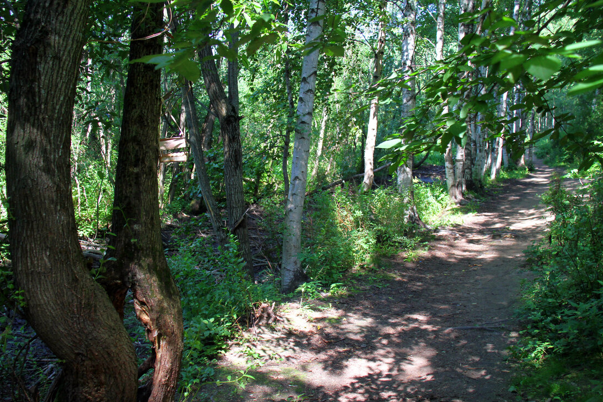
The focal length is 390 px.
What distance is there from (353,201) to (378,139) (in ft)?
33.2

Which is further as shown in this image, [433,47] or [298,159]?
[433,47]

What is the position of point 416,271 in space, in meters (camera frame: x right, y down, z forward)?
(2.32, 1.42, 7.78)

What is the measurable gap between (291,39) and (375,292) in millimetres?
4821

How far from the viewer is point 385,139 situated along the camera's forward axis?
7.99 feet

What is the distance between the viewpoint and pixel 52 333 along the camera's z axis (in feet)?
6.91

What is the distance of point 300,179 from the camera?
21.3 feet

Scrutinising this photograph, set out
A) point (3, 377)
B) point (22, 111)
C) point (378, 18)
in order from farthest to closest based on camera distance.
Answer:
point (378, 18), point (3, 377), point (22, 111)

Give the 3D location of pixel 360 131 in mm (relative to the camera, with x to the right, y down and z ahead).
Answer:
(1687, -1982, 10959)

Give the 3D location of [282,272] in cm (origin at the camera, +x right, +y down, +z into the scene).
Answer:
(-33, 125, 671)

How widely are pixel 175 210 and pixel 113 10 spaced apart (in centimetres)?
857

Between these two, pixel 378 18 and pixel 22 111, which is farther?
pixel 378 18

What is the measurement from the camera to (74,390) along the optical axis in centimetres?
225

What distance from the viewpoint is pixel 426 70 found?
260 cm

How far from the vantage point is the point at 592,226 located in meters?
5.43

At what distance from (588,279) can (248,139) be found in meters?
12.2

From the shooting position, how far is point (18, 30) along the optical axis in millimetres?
2051

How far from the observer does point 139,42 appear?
9.22 ft

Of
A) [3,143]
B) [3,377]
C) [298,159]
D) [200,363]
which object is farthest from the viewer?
[3,143]

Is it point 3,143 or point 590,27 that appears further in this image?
point 3,143

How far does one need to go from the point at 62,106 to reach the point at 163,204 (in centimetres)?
949

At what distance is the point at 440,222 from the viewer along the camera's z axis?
1121 centimetres

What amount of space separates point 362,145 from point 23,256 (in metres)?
14.6
